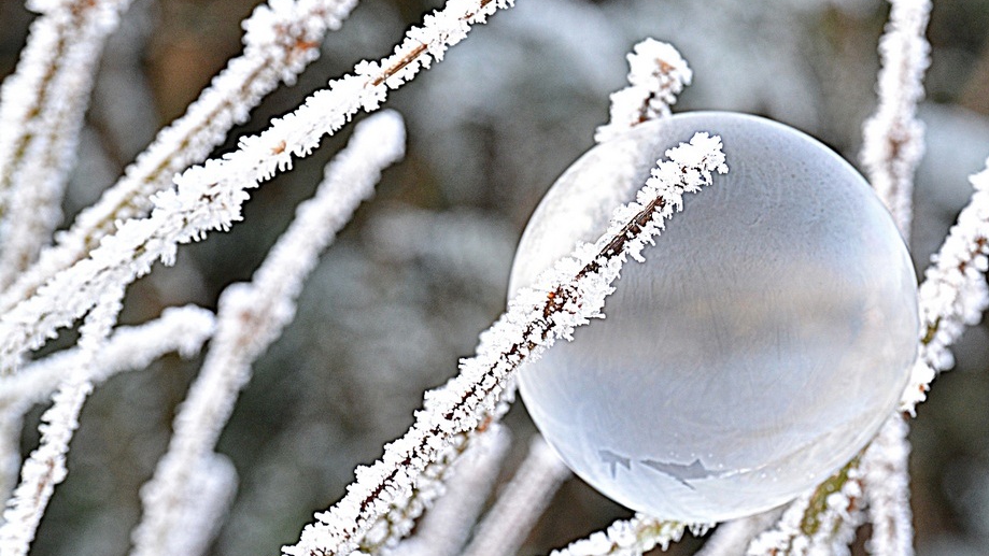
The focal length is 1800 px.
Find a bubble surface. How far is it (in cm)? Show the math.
Pixel: (724, 325)
Edges: (620, 499), (829, 151)
Size in pixels = √((829 − 620)² + (499 − 151)²) = 406 px
Actual size ≈ 5.0 cm
Distance from the camera = focal length × actual size / size in pixels = 1800 × 5.0 / 406 = 22.2 cm
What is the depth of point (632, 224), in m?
0.193
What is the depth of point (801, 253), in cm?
22.0
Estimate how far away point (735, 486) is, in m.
0.224
